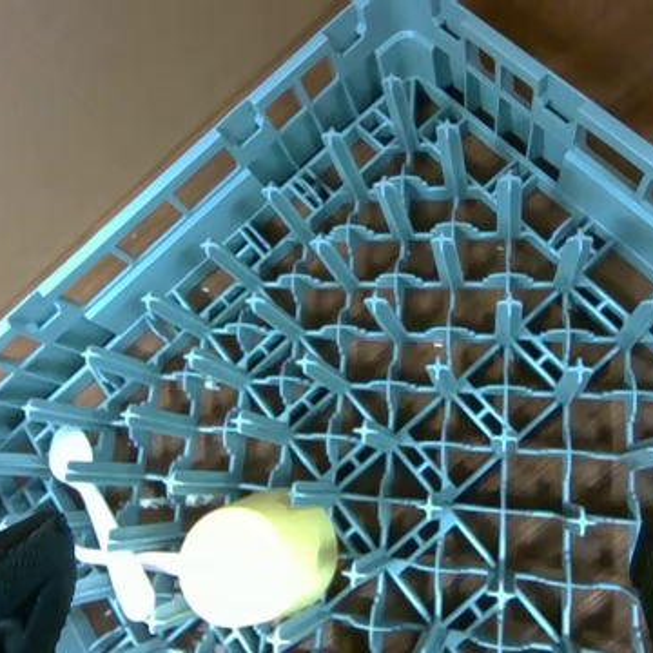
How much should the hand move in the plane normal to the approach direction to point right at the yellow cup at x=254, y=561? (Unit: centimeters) The alignment correction needed for the yellow cup at x=254, y=561 in the tool frame is 5 cm left and 16 cm down.
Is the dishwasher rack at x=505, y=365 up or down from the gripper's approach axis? For pointing at the dishwasher rack at x=505, y=365, the required vertical shift in the gripper's frame is down.
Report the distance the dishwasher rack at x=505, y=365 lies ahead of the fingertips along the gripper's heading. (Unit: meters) The dishwasher rack at x=505, y=365 lies ahead of the gripper tips, along the gripper axis, by 0.27 m.
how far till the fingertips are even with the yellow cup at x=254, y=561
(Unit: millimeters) The approach-axis offset between the TCP and the yellow cup at x=254, y=561 is 145 mm.
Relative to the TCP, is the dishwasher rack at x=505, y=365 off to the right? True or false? true
